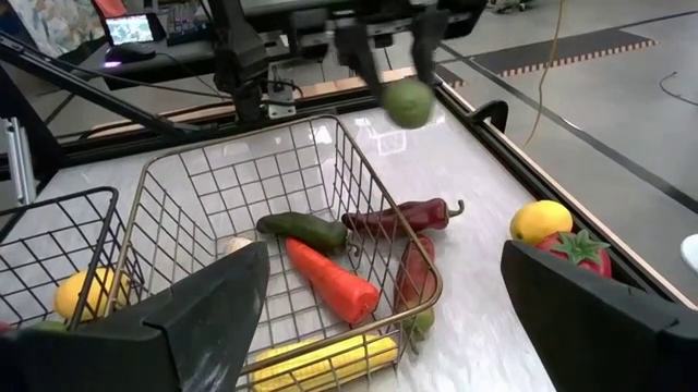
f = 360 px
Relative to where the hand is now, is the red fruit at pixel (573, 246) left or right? My answer: right.
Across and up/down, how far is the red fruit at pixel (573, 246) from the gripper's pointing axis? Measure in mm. To center the red fruit at pixel (573, 246) on the tool axis, the gripper moves 184 mm to the right and 94 mm down.
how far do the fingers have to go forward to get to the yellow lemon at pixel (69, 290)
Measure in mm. That'd be 203 mm.
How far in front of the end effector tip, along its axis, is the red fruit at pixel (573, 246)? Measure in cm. 18.2 cm in the pointing direction.
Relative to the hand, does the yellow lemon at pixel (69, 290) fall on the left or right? Pretty sure it's left.
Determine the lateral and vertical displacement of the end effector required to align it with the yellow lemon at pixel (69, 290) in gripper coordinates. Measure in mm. Move the gripper 298 mm to the left and 156 mm down.
